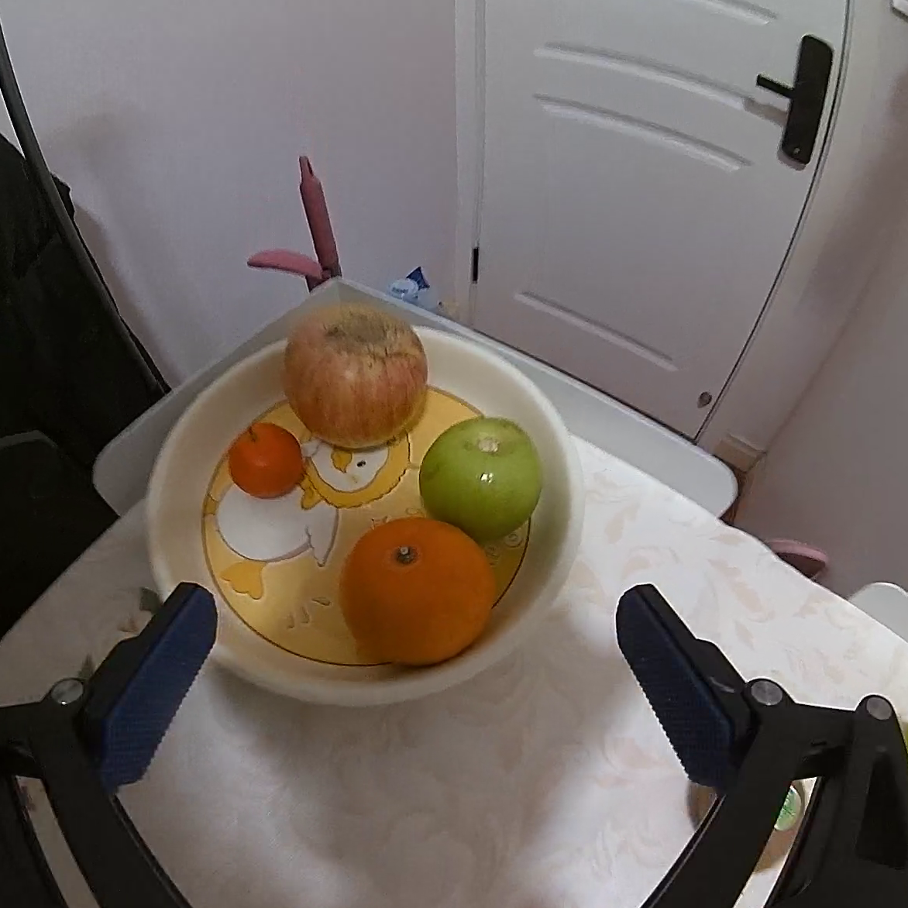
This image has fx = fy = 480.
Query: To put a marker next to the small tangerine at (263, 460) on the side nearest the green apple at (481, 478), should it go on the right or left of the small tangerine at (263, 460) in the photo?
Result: right
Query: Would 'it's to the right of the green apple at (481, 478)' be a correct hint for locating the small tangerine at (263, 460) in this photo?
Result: no
